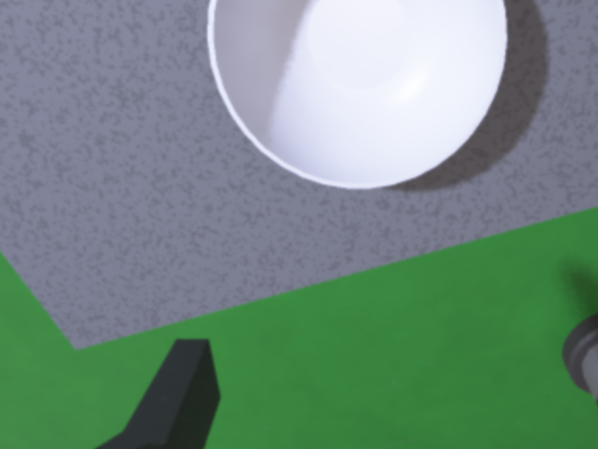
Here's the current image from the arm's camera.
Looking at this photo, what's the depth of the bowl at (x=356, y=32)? about 346 mm
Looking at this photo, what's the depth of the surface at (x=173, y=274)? about 461 mm
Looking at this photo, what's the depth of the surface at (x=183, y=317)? about 482 mm
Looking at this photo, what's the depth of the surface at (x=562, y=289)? about 424 mm
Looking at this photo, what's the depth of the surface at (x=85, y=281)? about 475 mm
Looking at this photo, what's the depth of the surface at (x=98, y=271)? about 468 mm
